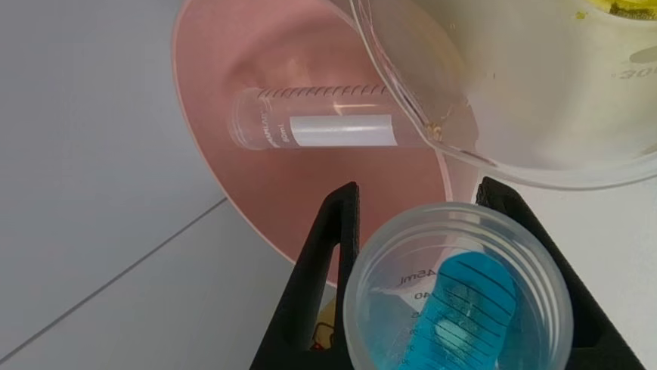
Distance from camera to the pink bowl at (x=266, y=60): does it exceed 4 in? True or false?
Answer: True.
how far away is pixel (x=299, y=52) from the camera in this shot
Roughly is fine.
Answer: I'd estimate 10 in.
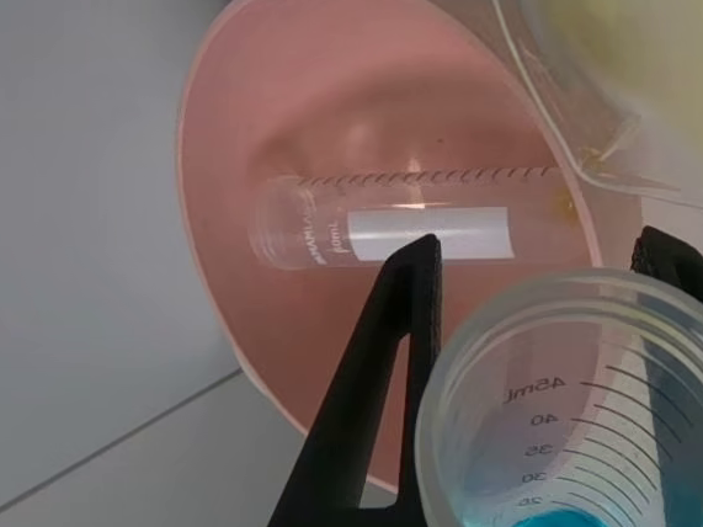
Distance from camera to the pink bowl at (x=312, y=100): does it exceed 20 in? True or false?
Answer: False.
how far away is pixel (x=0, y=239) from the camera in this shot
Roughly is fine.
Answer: I'd estimate 12 in.
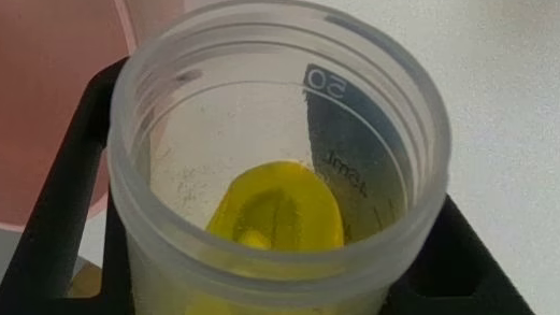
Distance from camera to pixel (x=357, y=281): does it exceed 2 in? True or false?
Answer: True.
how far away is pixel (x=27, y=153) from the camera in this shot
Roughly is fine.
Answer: I'd estimate 10 in.
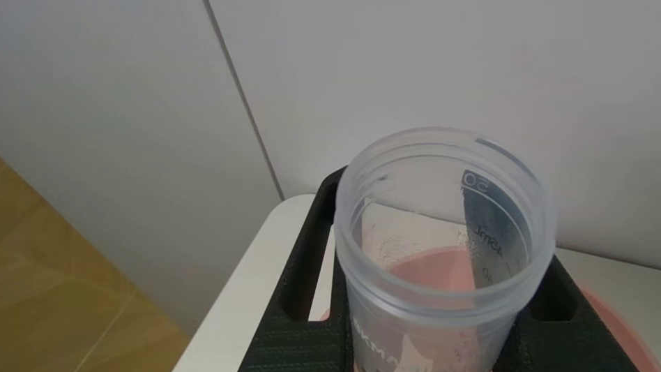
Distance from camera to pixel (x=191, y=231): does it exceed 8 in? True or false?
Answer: True.
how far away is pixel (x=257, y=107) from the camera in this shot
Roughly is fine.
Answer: I'd estimate 12 in.
